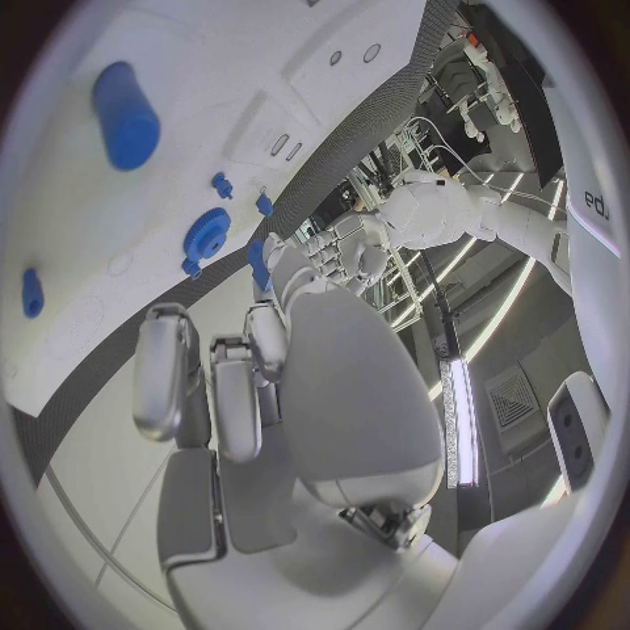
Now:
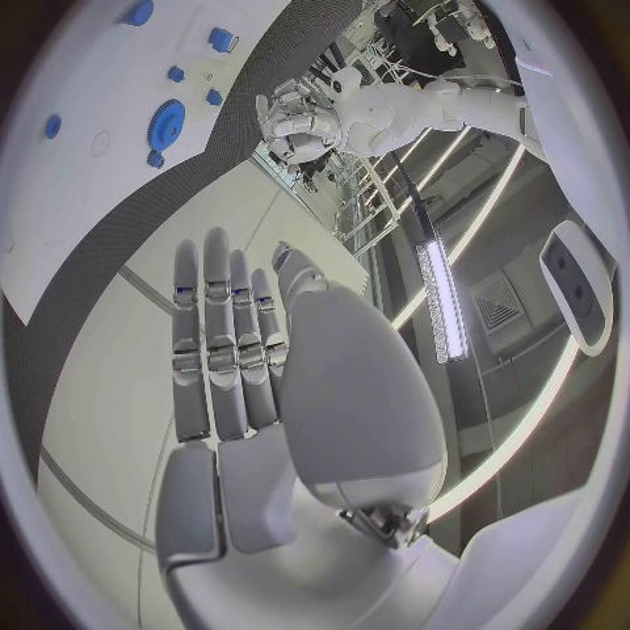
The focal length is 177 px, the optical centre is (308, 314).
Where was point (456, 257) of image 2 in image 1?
[474, 354]
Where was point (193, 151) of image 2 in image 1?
[233, 250]
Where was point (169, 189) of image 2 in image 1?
[203, 283]
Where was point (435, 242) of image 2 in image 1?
[458, 357]
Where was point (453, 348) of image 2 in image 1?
[464, 470]
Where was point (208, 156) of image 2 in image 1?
[246, 250]
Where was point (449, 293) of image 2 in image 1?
[468, 418]
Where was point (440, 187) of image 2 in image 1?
[461, 274]
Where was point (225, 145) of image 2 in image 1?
[265, 238]
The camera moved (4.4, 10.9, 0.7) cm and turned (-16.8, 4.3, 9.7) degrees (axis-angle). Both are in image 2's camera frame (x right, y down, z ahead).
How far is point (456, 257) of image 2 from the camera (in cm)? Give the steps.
Same point in image 1: (474, 354)
Lens distortion: too large to triangulate
Estimated depth ≈ 129.7 cm
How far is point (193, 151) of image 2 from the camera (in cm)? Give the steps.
Same point in image 1: (233, 250)
Lens distortion: too large to triangulate
Estimated depth ≈ 25.0 cm
